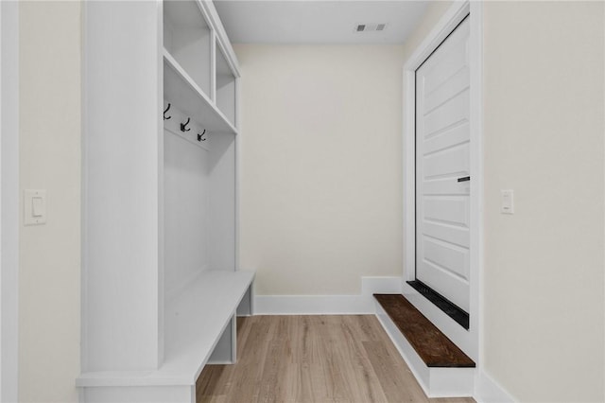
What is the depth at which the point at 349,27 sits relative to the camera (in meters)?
2.84

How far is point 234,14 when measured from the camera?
2648 millimetres

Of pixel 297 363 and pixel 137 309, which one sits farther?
pixel 297 363

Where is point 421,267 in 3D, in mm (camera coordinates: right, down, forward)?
(987, 546, 2910)

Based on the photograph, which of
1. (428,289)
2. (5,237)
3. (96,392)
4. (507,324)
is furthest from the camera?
(428,289)

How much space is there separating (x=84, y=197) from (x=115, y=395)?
77cm

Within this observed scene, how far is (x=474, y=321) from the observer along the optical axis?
184cm

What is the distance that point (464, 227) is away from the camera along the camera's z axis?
85.1 inches

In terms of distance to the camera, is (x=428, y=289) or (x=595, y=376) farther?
(x=428, y=289)

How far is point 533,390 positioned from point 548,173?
2.92 ft

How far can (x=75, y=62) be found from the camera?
129 centimetres

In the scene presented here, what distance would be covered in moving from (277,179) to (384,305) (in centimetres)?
139

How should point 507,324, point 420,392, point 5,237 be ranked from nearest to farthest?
point 5,237
point 507,324
point 420,392

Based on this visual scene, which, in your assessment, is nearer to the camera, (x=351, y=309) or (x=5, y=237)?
(x=5, y=237)

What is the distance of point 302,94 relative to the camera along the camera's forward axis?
10.3 feet

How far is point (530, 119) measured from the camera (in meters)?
1.45

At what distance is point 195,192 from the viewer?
2684 millimetres

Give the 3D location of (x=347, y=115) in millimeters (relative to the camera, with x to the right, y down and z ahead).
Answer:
(403, -767, 3137)

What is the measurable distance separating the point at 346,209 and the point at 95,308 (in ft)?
7.15

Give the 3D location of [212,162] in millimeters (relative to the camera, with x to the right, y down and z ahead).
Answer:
(-785, -341, 3041)

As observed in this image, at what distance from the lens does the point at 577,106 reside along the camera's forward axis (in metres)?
1.22

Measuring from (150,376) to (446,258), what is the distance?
1.92 meters

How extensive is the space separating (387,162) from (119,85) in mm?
2321
